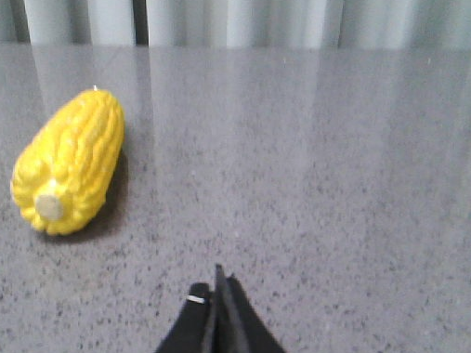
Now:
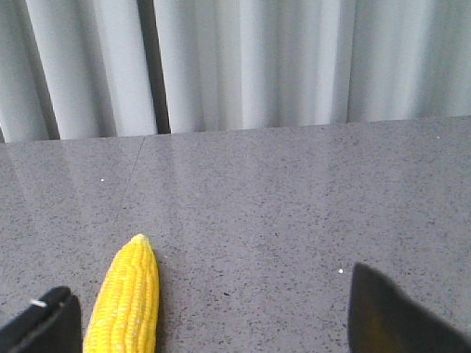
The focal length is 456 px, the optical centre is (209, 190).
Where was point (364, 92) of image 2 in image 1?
[355, 20]
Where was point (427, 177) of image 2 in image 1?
[418, 87]
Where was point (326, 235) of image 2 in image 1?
[311, 118]
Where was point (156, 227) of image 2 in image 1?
[126, 105]
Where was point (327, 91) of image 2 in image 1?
[318, 13]
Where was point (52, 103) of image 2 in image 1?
[24, 3]
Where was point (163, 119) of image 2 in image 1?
[142, 35]
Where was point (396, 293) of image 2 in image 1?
on the gripper
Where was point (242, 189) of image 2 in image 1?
[222, 84]
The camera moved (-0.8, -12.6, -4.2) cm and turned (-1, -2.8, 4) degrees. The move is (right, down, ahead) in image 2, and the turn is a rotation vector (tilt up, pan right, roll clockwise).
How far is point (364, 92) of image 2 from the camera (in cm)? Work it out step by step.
Same point in image 1: (355, 20)
Lens distortion: small
With the camera's turn undone = (355, 20) rotated by (1, 2.8, -4) degrees = (368, -3)
Shift in y = -3 - 92 = -95 px
Pixels from centre = -3 - 190 = -193 px
Depth = (focal length × move down - pixels from centre × move ahead) / shift = (456 × (-12.6) - (-193) × (-4.2)) / (-95) = (-5745.6 - 810.6) / (-95) = -6556.2 / (-95) = 69.0 cm
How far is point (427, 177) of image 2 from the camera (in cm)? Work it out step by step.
Same point in image 1: (418, 87)
Lens distortion: small
With the camera's turn undone = (418, 87) rotated by (1, 2.8, -4) degrees = (438, 60)
Shift in y = 60 - 177 = -117 px
Pixels from centre = 60 - 190 = -130 px
Depth = (focal length × move down - pixels from centre × move ahead) / shift = (456 × (-12.6) - (-130) × (-4.2)) / (-117) = (-5745.6 - 546) / (-117) = -6291.6 / (-117) = 53.8 cm
